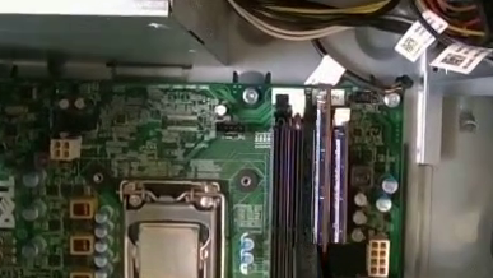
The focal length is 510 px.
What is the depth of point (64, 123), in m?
0.255
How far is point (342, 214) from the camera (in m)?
0.250
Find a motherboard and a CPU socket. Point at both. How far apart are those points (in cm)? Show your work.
Motherboard: pixel (96, 203), depth: about 25.5 cm
CPU socket: pixel (175, 253), depth: about 25.4 cm
Difference across the image: about 4.7 cm
Depth difference = 25.5 - 25.4 = 0.1 cm
Total distance = sqrt(difference across the image^2 + depth difference^2) = sqrt(4.7^2 + 0.1^2) = 4.7 cm
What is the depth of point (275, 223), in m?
0.256
